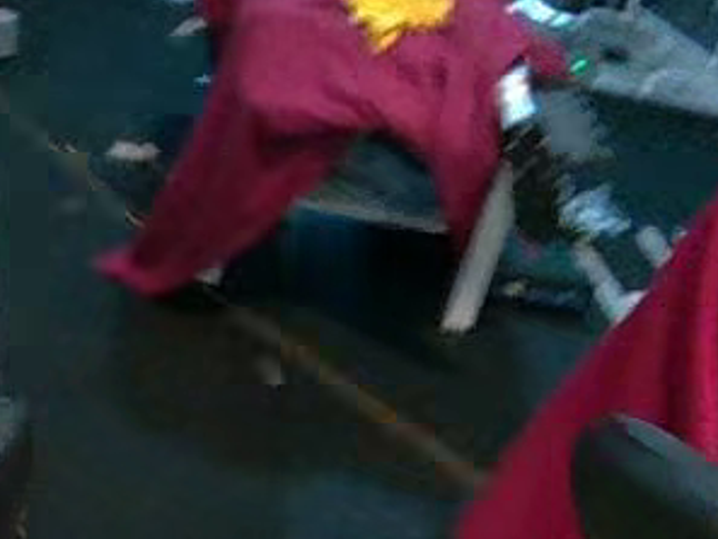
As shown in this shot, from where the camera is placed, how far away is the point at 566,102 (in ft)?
5.224

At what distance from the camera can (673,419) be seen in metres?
0.510

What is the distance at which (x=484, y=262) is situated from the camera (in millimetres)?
1683

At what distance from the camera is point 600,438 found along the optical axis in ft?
0.356

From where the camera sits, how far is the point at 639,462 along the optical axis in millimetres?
99

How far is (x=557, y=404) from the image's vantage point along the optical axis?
0.586 m

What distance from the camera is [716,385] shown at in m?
0.496

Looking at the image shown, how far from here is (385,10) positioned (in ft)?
4.999

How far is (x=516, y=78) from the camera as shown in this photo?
4.786ft

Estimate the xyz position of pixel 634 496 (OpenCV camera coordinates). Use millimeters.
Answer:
(26, 22, 97)
